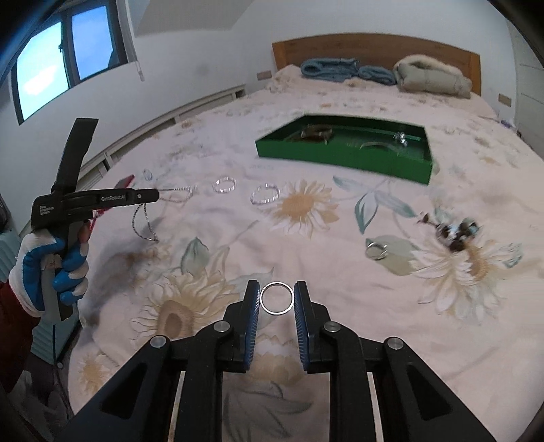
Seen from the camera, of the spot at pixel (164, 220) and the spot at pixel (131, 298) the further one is the spot at pixel (164, 220).
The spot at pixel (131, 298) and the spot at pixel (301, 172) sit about 288 millimetres from each other.
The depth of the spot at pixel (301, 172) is 301 millimetres.
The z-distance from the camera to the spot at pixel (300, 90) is 1148 millimetres.
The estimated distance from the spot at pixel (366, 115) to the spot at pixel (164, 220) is 597 millimetres.
